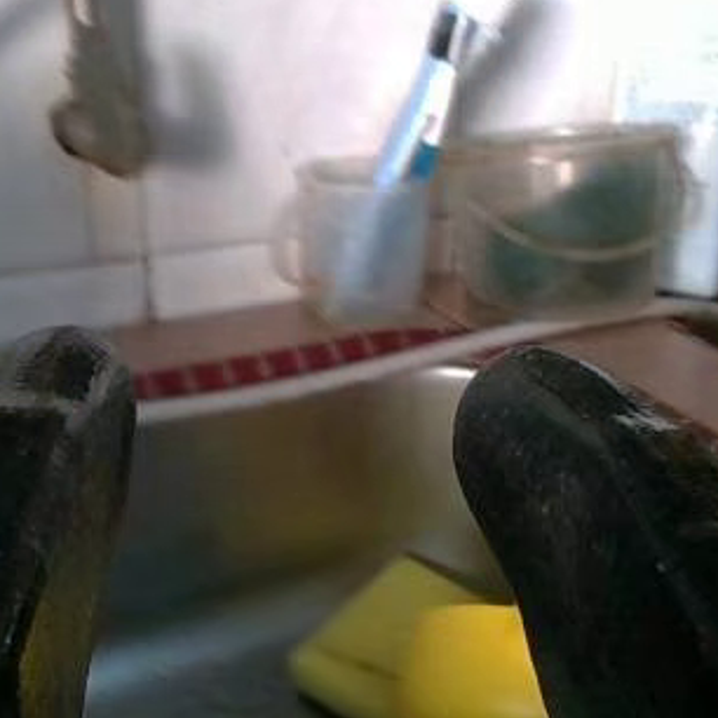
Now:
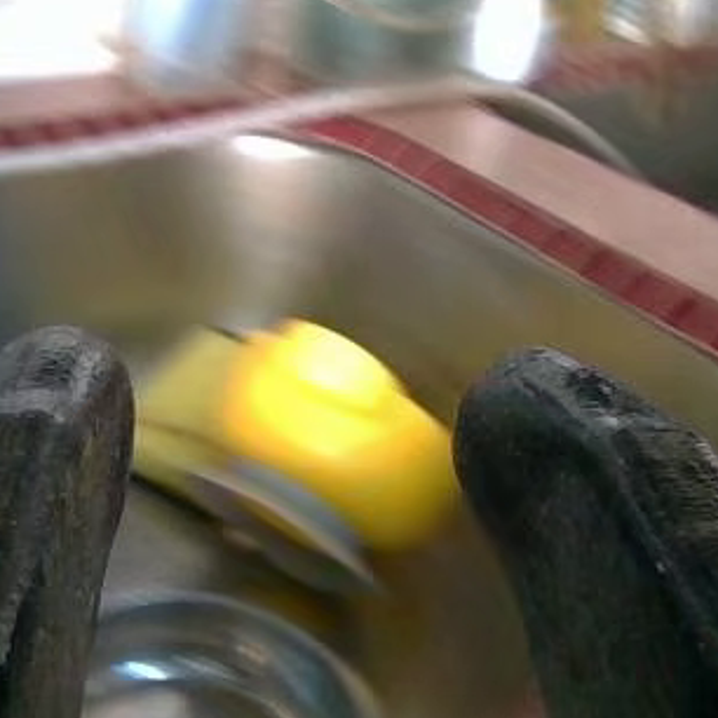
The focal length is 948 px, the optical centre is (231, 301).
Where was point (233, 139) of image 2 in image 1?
[423, 369]
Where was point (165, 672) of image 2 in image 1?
out of view
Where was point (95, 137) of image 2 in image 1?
[287, 372]
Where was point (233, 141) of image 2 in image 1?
[423, 371]
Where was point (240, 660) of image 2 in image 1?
out of view
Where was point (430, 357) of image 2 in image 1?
hidden
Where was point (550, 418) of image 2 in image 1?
on the gripper
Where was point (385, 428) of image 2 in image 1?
hidden
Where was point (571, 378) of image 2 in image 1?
on the gripper
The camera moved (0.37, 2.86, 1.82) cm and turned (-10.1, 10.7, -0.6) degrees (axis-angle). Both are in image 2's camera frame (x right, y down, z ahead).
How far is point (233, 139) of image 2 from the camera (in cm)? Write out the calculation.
In image 1: (423, 369)
Lens distortion: small
With the camera's turn undone = (423, 369) rotated by (10.1, -10.7, 0.6) degrees = (243, 202)
Shift in y = 202 − 139 = 63 px
Pixels from centre = 202 − 301 = -99 px
Depth = (focal length × move down − pixels from centre × move ahead) / shift = (948 × 2.86 − (-99) × 1.82) / 63 = (2711.28 − (-180.18)) / 63 = 2891.46 / 63 = 45.9 cm
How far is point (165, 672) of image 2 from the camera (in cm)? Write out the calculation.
In image 1: out of view, so can't triangulate
Estimated depth ≈ 35.7 cm
